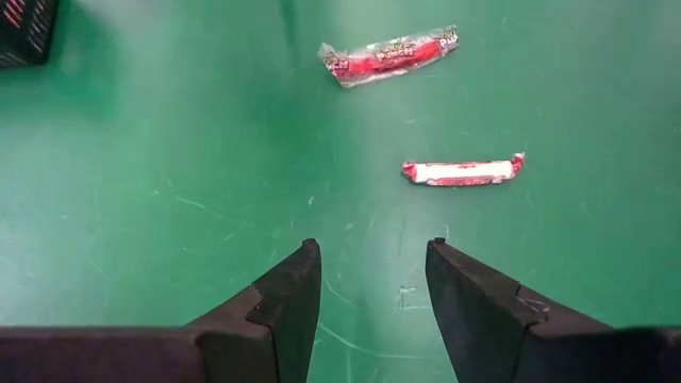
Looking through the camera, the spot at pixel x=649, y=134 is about 23.6 centimetres away.
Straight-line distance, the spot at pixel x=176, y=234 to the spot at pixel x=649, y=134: 32.7 centimetres.
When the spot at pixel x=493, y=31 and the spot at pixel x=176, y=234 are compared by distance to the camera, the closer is the spot at pixel x=176, y=234.
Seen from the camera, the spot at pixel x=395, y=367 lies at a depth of 19.5 centimetres.
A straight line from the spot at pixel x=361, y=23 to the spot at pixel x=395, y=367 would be 24.6 centimetres long.
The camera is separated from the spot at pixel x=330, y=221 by 22.3 centimetres.
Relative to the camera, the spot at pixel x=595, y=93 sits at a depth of 24.7 centimetres.
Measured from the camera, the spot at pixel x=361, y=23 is 27.1 centimetres away.
